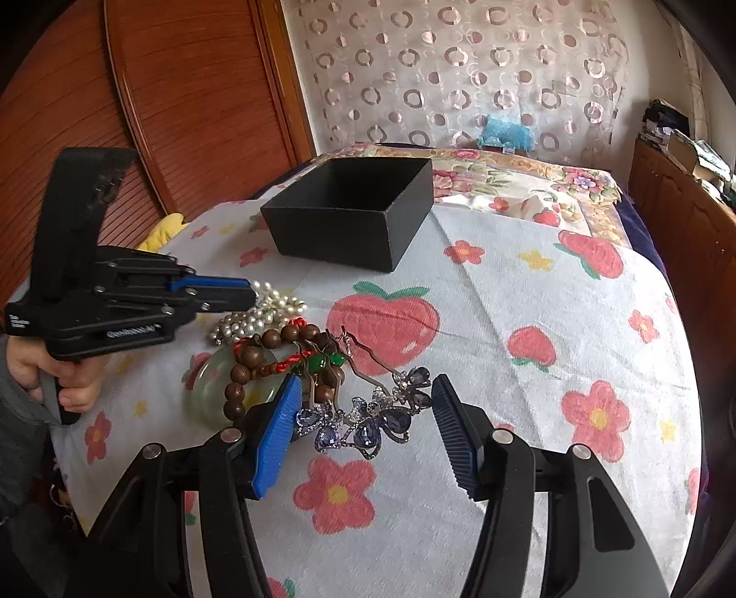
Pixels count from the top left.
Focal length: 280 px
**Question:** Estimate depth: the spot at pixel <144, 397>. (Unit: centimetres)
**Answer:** 17.8

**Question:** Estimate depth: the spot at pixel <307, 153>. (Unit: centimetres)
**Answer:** 202.1

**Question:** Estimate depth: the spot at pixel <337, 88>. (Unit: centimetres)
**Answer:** 164.1

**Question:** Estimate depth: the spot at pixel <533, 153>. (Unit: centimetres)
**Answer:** 144.3

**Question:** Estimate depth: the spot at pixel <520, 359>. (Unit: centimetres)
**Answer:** 15.5

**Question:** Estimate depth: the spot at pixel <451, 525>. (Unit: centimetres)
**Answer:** 10.2

